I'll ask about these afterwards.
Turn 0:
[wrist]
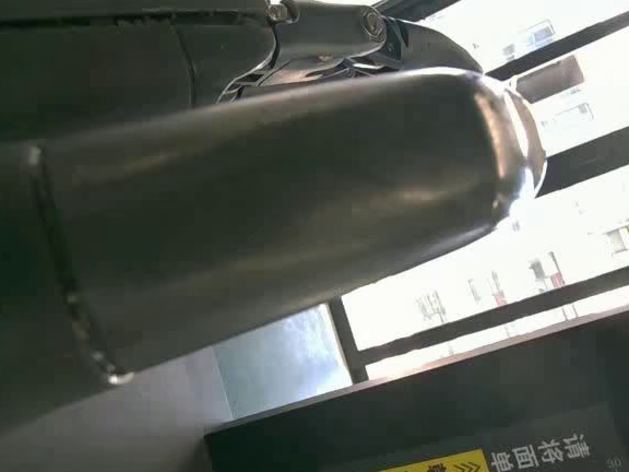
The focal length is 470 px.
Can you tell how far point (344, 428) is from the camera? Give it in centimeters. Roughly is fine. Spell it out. Thirty-five centimetres
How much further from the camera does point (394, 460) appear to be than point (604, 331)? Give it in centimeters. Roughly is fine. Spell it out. Five centimetres
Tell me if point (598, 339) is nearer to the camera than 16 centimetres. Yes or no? No
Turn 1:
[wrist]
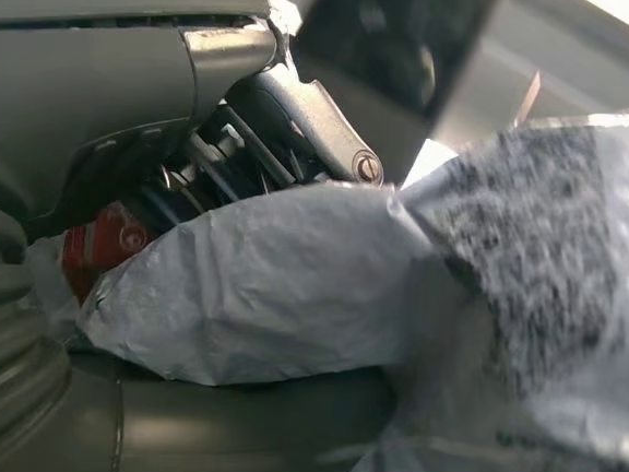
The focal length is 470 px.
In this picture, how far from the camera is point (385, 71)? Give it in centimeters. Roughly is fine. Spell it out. Thirty-eight centimetres
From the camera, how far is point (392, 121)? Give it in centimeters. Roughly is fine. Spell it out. Thirty-eight centimetres
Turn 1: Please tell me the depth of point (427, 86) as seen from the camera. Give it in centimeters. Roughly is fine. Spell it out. Thirty-eight centimetres
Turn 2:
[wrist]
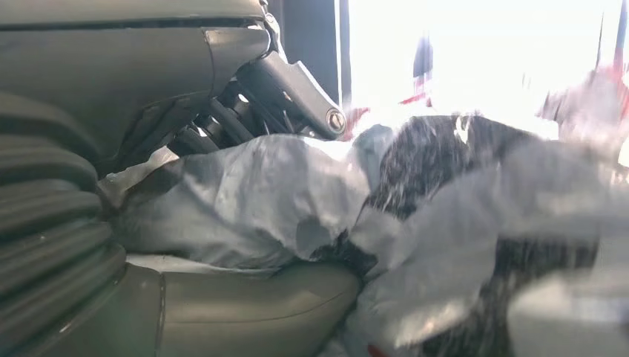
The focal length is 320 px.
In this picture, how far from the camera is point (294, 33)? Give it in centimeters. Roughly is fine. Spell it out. Thirty-one centimetres
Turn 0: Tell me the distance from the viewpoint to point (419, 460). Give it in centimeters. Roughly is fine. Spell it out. Thirty-two centimetres
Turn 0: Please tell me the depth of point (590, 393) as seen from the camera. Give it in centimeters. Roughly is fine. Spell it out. Twenty-eight centimetres
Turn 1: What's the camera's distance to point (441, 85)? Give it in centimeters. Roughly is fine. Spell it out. Thirty-eight centimetres
